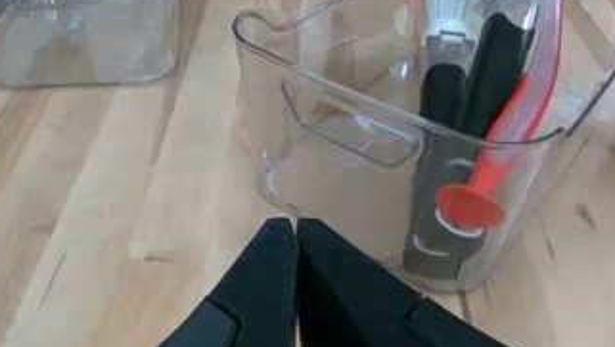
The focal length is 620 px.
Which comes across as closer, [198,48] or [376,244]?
[376,244]

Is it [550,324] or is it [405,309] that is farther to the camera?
[550,324]

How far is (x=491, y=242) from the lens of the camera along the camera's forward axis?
12.39 inches

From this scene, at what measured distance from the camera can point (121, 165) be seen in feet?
1.27

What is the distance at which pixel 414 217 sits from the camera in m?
0.32

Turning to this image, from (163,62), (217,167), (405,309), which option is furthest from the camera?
(163,62)

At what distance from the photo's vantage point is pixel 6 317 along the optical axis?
29.7cm

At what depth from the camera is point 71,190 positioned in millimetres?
367

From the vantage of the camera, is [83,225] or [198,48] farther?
[198,48]

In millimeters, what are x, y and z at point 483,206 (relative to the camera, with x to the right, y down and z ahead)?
(79, 14, 291)

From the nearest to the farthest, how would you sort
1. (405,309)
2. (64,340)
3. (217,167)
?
(405,309), (64,340), (217,167)

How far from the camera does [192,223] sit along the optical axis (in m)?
0.35

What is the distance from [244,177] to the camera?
15.21 inches

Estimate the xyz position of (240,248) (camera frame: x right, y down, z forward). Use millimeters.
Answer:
(-38, 41, 342)

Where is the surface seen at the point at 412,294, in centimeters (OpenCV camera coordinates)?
(1.3, 1.5, 7.8)

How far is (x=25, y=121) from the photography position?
1.360ft

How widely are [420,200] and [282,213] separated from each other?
0.09 m

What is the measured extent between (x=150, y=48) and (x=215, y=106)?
2.57 inches

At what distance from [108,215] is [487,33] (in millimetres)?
247

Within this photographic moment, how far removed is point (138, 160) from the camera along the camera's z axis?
391mm

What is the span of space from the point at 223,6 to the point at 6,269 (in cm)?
32.5

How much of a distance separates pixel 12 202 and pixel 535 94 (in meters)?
0.29

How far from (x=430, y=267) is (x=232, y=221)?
0.11 m
